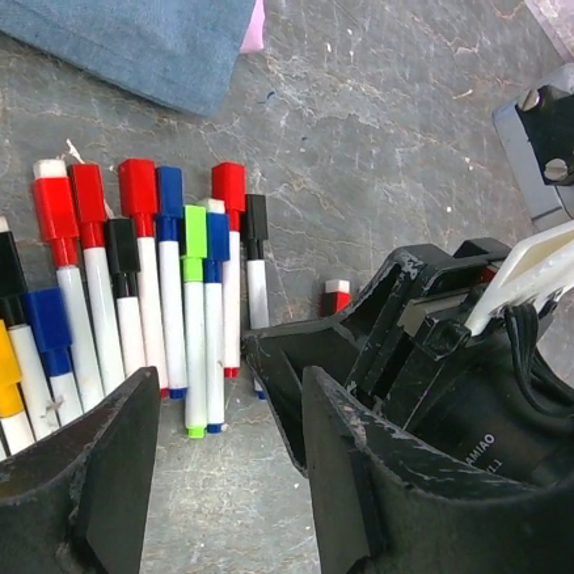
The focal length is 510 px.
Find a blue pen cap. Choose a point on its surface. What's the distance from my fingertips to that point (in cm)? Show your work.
Where the fingertips would meet: at (229, 380), depth ≈ 14.9 cm
Blue pen cap: at (43, 304), depth ≈ 19.3 cm
Ahead = object depth − fingertip depth = 19.3 − 14.9 = 4.4 cm
Right of the fingertips ≈ -7.1 cm
Down from the fingertips ≈ -2.3 cm
Total distance = √(ahead² + right² + down²) = √(4.4² + (-7.1)² + (-2.3)²) = 8.7 cm
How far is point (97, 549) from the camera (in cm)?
8.2
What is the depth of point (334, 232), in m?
0.308
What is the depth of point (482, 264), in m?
0.165
